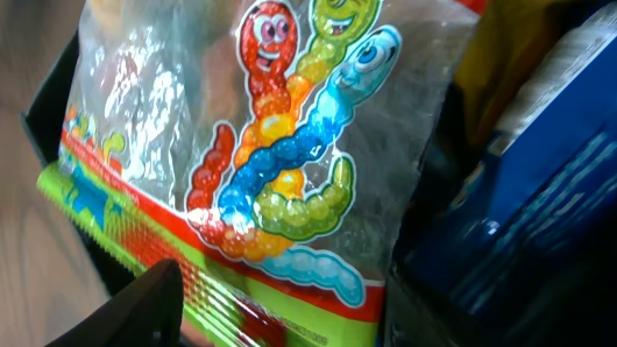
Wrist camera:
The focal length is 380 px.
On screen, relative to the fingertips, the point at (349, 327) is lower.
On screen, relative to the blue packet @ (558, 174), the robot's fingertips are lower.
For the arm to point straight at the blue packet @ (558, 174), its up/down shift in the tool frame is 0.9 in up.
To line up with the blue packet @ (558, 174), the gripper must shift right.
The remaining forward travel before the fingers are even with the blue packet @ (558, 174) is 0.6 in.
